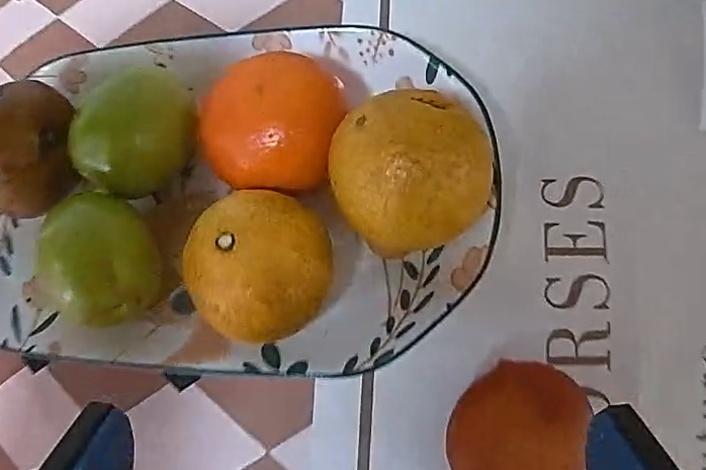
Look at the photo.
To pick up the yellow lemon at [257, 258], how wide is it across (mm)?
54
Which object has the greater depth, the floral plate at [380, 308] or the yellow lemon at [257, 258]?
floral plate
